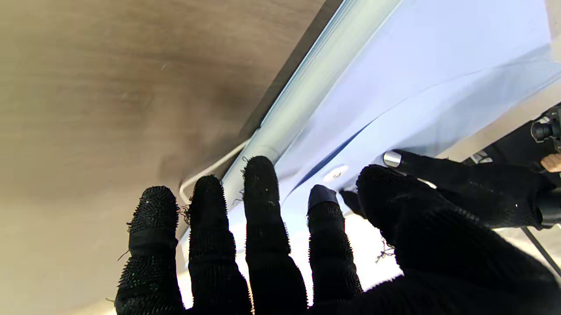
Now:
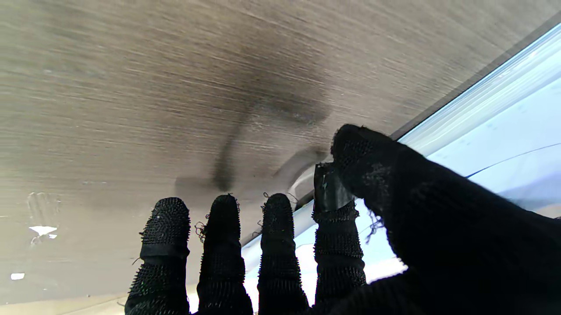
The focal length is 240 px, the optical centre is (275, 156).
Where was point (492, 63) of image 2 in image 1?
[315, 17]
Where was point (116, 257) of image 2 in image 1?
[21, 279]
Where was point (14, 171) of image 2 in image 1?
out of view
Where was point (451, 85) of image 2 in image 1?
[285, 45]
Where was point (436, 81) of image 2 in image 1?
[264, 42]
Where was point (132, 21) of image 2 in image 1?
out of view
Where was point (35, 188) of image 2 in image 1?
out of view
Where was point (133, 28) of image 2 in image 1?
out of view
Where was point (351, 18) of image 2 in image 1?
out of view
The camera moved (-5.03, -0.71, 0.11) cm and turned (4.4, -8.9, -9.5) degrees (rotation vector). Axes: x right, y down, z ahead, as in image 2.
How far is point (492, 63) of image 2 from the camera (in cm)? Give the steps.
Match in image 1: (315, 17)
Lens distortion: small
With the camera's turn undone = (315, 17) rotated by (-4.4, 8.9, 9.5) degrees = (374, 46)
Parallax in x = 374 − 492 = -118 px
Pixels from centre = 374 − 275 = 99 px
Depth = (focal length × move right − pixels from centre × move ahead) ÷ parallax = (240 × (-5.03) − 99 × 0.11) ÷ (-118) = (-1207.2 − 10.89) ÷ (-118) = -1218.09 ÷ (-118) = 10.3 cm
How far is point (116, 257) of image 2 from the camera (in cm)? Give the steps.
Match in image 1: (21, 279)
Lens distortion: too large to triangulate
Estimated depth ≈ 22.2 cm
